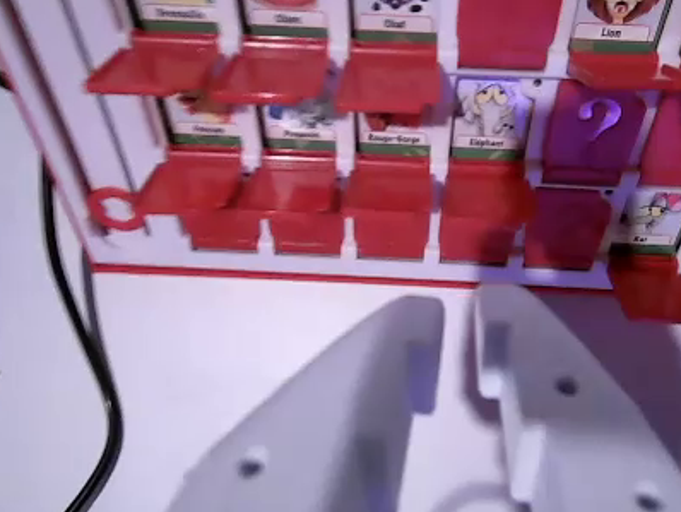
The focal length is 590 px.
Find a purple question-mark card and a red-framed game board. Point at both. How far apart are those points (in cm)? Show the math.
Purple question-mark card: at (594, 124), depth: about 18.5 cm
Red-framed game board: at (26, 50), depth: about 17.4 cm
Difference across the image: about 17.1 cm
Depth difference = 18.5 - 17.4 = 1.1 cm
Straight-line distance = sqrt(difference across the image^2 + depth difference^2) = sqrt(17.1^2 + 1.1^2) = 17.1 cm
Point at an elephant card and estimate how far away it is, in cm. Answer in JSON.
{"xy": [488, 115], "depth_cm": 19.0}
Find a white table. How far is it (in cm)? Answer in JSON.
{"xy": [248, 339], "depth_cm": 23.9}
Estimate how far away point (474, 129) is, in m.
0.19
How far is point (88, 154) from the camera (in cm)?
19.9
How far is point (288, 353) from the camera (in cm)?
23.9
